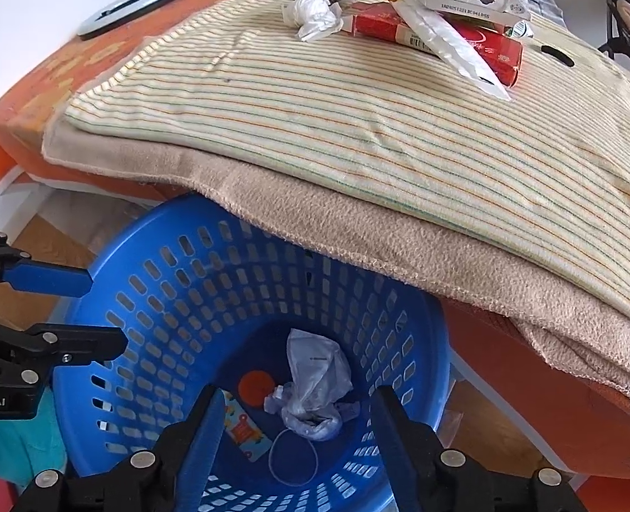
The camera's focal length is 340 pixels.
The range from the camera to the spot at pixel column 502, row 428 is 35.1 cm.
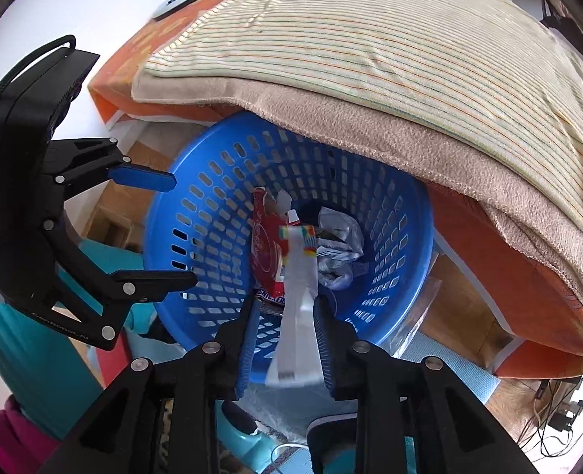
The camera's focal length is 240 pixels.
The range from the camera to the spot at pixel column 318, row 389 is 35.1 cm.
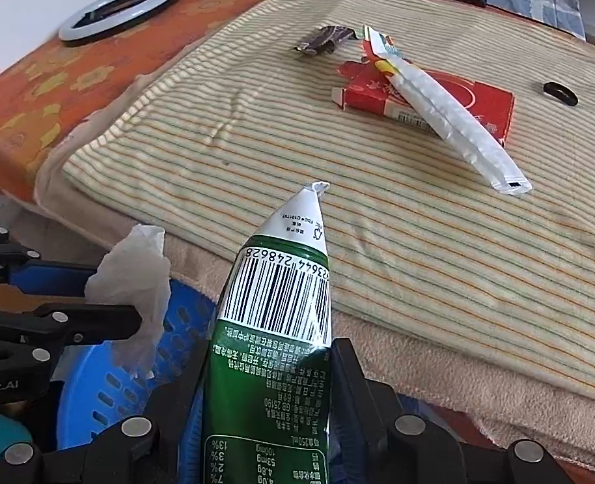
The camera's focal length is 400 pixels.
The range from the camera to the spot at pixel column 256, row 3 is 56.4 cm.
